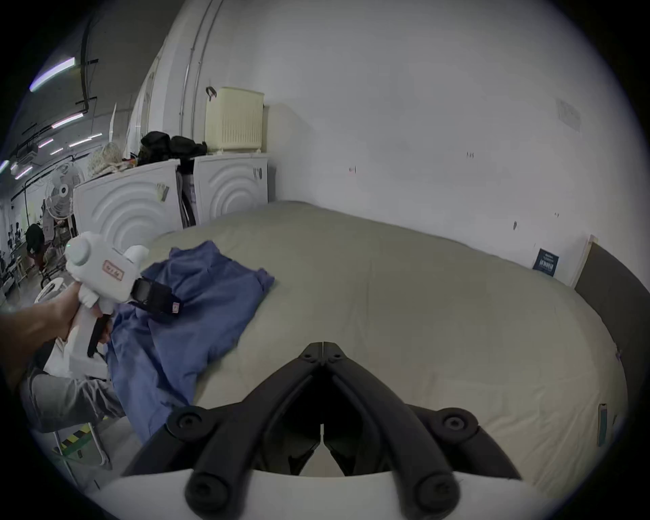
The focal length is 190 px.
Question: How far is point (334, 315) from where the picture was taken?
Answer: Around 0.351 m.

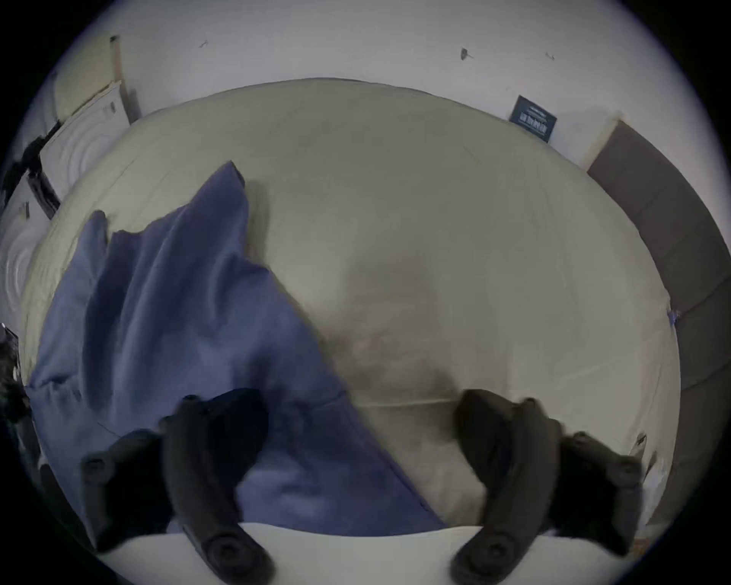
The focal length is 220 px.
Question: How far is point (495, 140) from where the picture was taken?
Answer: Around 0.292 m.

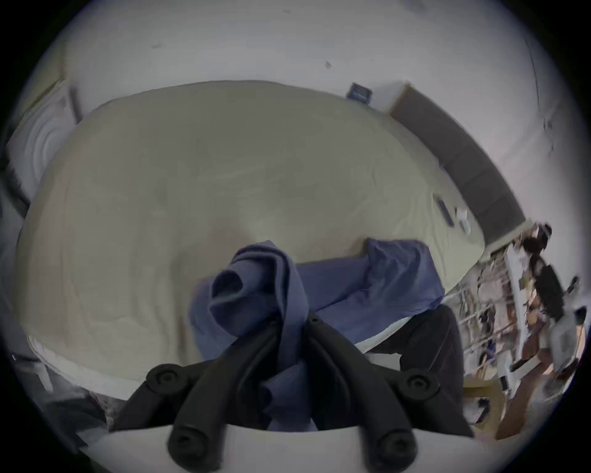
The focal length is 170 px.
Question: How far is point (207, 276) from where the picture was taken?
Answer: Around 0.219 m.

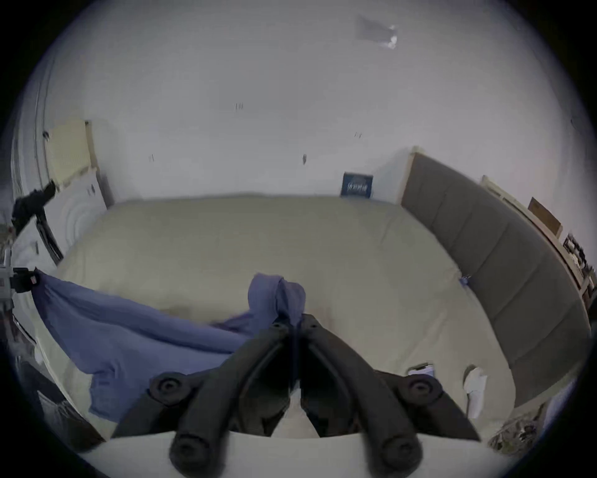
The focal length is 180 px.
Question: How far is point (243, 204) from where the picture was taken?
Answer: Around 0.853 m.

